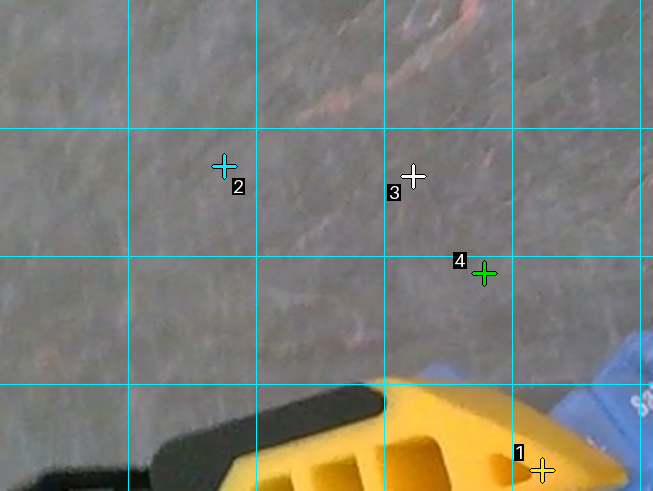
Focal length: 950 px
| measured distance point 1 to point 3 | 25.3 cm |
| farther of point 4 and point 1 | point 4 |
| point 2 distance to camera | 45.9 cm |
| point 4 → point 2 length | 15.7 cm |
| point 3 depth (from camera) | 37.9 cm |
